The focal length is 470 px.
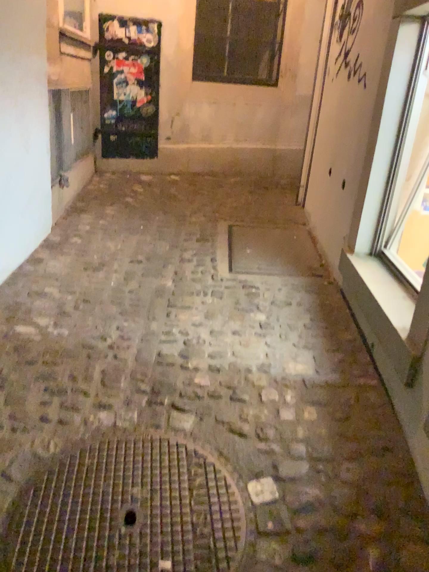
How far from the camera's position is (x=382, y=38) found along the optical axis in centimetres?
246

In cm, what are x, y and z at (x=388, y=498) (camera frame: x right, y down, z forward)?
(55, 68, 148)

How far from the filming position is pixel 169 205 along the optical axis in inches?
165

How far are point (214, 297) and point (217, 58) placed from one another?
3.10 metres

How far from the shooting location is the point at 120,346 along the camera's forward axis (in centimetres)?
219

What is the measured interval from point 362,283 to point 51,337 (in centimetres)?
149

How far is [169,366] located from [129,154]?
321 cm

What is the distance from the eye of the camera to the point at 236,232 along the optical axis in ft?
12.0

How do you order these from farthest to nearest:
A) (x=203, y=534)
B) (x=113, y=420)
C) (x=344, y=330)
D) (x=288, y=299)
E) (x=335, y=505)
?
(x=288, y=299), (x=344, y=330), (x=113, y=420), (x=335, y=505), (x=203, y=534)

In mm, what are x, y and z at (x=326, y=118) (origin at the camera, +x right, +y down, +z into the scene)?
(848, -1216, 3559)

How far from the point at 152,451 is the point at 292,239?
2297 mm

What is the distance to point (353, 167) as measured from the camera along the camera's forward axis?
8.92ft

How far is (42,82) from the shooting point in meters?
2.80

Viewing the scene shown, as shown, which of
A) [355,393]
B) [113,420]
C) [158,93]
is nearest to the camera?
[113,420]

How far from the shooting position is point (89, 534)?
4.44 ft

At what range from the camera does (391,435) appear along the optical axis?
1.72 metres

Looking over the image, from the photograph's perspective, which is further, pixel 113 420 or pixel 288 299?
pixel 288 299

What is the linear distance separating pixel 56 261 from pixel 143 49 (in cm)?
261

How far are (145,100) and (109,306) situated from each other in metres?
2.87

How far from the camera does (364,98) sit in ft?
8.57

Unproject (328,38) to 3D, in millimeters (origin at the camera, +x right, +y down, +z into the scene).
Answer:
(886, -1866, 3645)

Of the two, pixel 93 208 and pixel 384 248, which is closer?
pixel 384 248

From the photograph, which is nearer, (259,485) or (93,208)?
(259,485)
